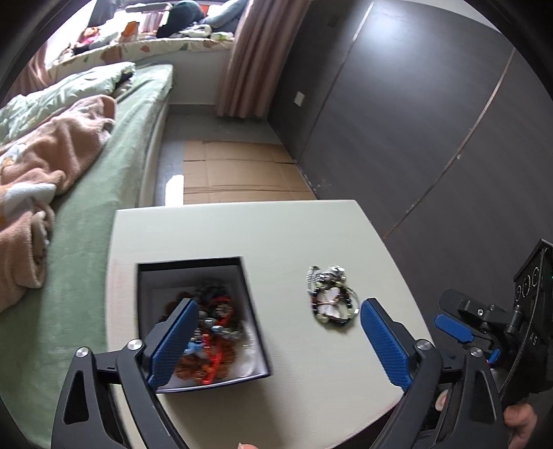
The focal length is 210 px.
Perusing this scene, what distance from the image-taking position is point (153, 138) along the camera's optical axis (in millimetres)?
654

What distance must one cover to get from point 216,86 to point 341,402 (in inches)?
71.47

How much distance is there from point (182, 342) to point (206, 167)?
110.7 cm

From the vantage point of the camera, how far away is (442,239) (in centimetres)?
52.1

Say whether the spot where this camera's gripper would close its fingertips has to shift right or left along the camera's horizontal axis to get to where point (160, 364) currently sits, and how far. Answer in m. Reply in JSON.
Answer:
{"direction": "left", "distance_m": 0.045}

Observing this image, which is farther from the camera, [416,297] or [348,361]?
[416,297]

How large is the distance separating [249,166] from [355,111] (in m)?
0.646

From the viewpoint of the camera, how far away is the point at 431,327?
54.6cm

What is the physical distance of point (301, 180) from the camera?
3.947 feet

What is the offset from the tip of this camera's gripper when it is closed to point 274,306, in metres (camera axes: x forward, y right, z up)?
(0.114, -0.003, -0.044)

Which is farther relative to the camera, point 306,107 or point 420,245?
point 306,107

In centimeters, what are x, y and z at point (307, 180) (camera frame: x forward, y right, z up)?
(119.7, 16.9, 34.9)

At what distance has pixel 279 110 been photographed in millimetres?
1413

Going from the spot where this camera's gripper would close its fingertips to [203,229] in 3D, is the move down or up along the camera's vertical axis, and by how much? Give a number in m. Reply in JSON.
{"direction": "up", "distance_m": 0.050}

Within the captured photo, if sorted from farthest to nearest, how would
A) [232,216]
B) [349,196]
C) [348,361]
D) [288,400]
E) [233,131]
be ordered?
[233,131], [349,196], [232,216], [348,361], [288,400]

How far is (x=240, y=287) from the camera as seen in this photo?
0.196 meters

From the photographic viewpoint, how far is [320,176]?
3.541 feet

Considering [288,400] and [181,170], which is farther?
[181,170]

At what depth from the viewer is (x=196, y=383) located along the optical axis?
15.3cm

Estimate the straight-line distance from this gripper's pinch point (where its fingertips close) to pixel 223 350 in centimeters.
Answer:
9.6

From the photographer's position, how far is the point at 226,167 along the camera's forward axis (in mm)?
1087

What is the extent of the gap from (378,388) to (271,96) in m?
1.781

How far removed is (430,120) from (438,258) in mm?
458

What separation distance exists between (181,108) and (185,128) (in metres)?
0.271

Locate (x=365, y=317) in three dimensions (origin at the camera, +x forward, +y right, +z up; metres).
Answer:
(0.101, 0.047, -0.041)

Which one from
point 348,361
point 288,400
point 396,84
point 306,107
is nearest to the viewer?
point 288,400

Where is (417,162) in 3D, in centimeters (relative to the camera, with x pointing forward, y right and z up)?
(57.3, 47.1, 26.1)
